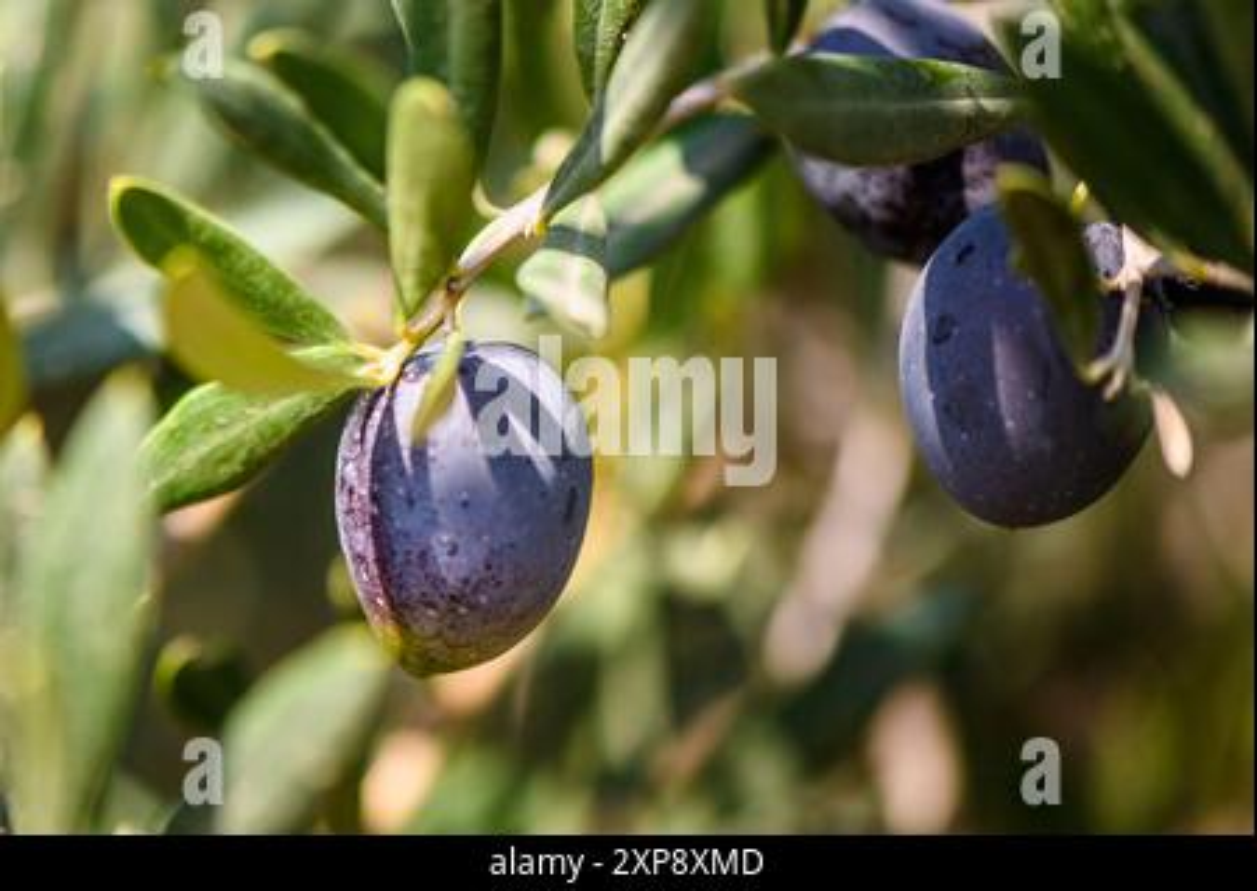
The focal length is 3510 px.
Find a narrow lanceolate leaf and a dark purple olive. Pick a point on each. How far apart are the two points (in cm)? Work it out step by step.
Narrow lanceolate leaf: pixel (878, 107), depth ≈ 25.0 cm
Dark purple olive: pixel (465, 506), depth ≈ 25.0 cm
Gap across the image ≈ 4.1 cm
Depth gap = 25.0 - 25.0 = 0.0 cm
Straight-line distance = √(gap across the image² + depth gap²) = √(4.1² + 0.0²) = 4.1 cm
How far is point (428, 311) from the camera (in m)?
0.264
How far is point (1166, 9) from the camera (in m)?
0.246
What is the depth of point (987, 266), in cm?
25.5
